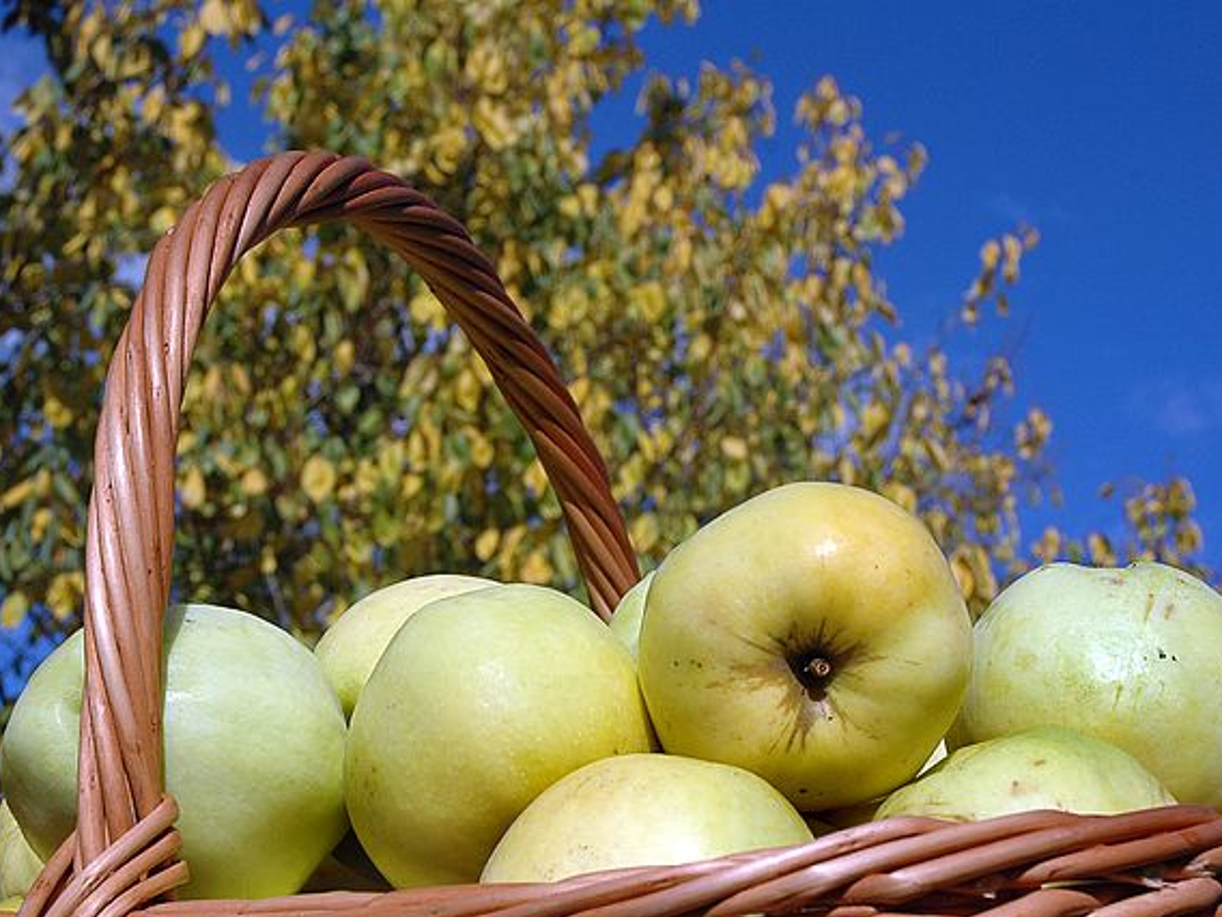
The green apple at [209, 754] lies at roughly 65.2 cm from the camera.
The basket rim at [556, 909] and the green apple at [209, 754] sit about 14.0 cm from each other.
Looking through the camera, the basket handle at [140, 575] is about 61.1 cm away.
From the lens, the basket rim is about 54.5 cm away.
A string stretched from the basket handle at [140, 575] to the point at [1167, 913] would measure 24.2 cm.
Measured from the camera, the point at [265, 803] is 66.4 cm away.
